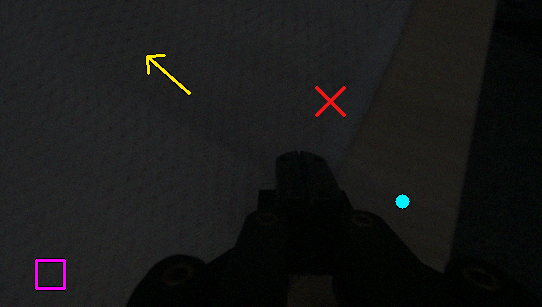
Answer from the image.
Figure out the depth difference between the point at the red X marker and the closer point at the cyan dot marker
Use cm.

2.4

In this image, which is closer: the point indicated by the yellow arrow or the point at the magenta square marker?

point at the magenta square marker

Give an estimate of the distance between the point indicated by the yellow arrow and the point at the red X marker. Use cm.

10.0

